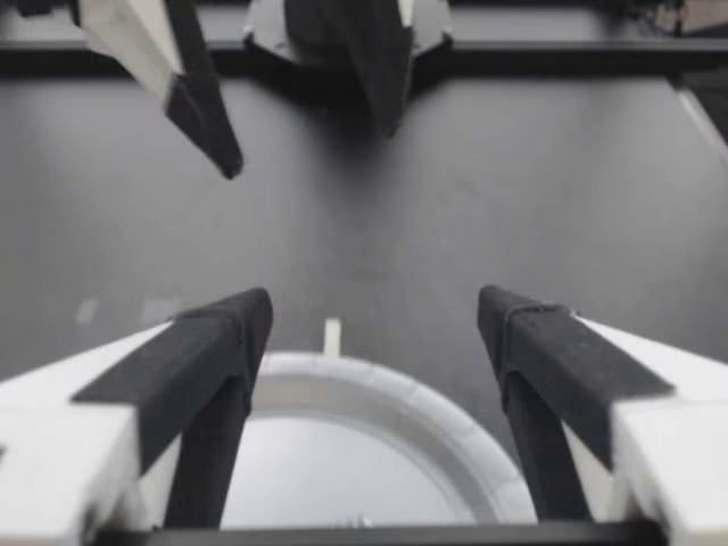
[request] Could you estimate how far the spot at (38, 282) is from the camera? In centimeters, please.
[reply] 43.2cm
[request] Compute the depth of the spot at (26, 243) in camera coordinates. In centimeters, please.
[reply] 45.7cm
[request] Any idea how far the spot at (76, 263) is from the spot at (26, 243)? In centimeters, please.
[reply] 4.0cm
